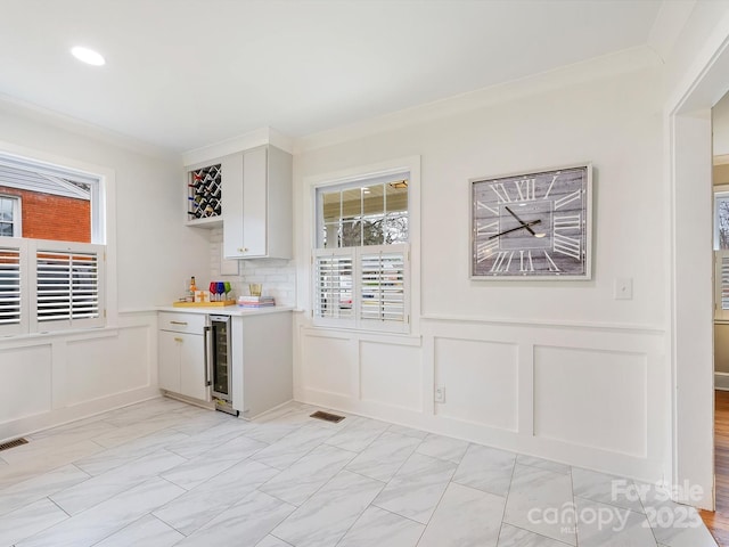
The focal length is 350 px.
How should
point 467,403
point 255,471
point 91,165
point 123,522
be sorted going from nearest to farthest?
point 123,522 → point 255,471 → point 467,403 → point 91,165

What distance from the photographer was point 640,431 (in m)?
2.03

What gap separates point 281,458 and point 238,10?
2601mm

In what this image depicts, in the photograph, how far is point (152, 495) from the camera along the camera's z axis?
190cm

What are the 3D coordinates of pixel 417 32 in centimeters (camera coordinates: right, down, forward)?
(29, -131, 188)

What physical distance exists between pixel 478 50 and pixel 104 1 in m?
1.96

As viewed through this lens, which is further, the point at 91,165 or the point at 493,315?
the point at 91,165

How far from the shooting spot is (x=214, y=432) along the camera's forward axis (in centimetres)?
270

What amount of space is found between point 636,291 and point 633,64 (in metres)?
1.34

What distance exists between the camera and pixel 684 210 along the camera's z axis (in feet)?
5.91

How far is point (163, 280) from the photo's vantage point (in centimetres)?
361

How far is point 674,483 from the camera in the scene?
6.01 ft

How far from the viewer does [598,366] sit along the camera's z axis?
7.02 ft

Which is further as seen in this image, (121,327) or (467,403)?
(121,327)

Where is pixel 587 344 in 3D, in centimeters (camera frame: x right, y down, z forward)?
(139, 45, 216)

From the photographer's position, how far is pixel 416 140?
2754 millimetres

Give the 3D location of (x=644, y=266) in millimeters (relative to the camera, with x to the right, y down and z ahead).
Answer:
(1644, -44, 2033)

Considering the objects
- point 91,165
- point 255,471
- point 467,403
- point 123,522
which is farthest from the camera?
point 91,165

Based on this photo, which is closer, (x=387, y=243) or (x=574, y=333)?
(x=574, y=333)

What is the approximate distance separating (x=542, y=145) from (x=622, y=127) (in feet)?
1.41

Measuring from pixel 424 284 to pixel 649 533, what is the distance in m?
1.79

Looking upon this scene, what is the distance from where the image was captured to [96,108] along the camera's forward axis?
2.71 m

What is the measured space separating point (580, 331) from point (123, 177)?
4.04 meters
